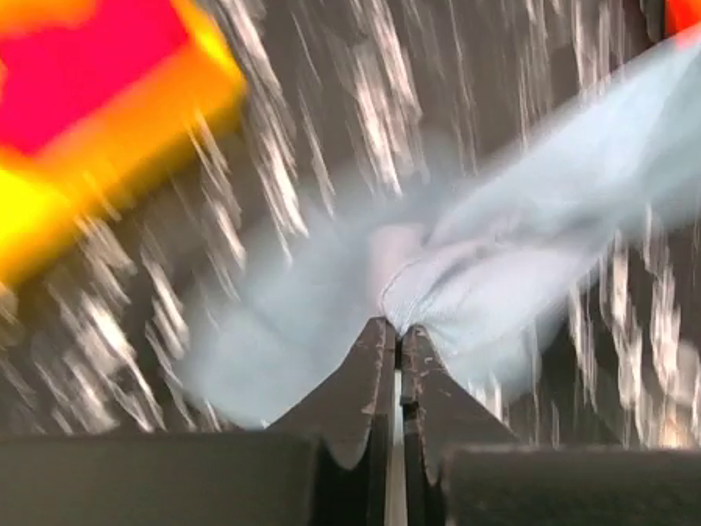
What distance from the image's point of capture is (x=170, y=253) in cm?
52.7

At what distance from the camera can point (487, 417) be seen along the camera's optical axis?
0.289ft

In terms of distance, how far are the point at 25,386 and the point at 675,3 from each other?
2.252 feet

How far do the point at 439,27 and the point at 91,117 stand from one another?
1.085 ft

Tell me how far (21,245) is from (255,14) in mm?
302

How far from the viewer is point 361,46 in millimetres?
593

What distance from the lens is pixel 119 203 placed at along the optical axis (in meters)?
0.544

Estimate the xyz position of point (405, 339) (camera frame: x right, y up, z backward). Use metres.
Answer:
(0.012, -0.016, -0.131)

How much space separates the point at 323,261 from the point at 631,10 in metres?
0.414

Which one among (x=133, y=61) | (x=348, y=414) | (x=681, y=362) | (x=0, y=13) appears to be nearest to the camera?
(x=348, y=414)

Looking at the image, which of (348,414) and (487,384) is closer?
(348,414)

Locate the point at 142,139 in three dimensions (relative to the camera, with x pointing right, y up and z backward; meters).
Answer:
(-0.176, 0.105, -0.537)

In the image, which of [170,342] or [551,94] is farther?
[551,94]

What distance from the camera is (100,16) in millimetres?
521

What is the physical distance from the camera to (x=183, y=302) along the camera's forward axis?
51.3cm

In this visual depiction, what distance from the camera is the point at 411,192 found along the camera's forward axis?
53.8 cm

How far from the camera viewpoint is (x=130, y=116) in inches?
20.57

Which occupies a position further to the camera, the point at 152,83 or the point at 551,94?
the point at 551,94

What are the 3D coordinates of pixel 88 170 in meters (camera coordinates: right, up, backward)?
(-0.216, 0.076, -0.526)

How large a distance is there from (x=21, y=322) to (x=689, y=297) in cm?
55.6

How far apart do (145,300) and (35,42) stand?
0.231m

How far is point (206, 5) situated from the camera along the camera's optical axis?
61.3cm

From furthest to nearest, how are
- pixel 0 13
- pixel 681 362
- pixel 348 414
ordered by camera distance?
pixel 0 13 > pixel 681 362 > pixel 348 414
